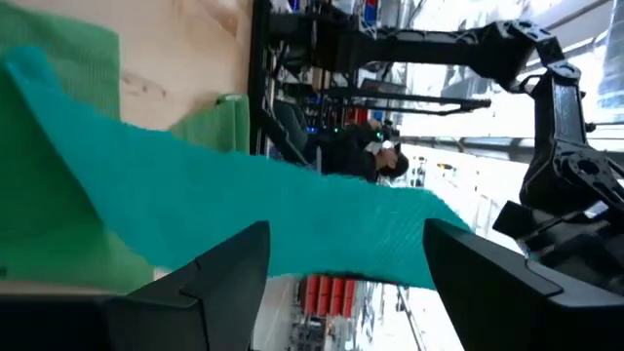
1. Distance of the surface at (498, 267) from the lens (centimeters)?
6.8 cm.
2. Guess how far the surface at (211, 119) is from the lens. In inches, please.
13.9 in.
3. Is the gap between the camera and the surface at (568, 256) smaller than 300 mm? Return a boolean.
True
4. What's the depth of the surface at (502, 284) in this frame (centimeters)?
6.6 cm.
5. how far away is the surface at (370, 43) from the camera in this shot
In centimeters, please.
46.4 cm.
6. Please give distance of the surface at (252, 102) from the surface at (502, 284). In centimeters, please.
47.3 cm.
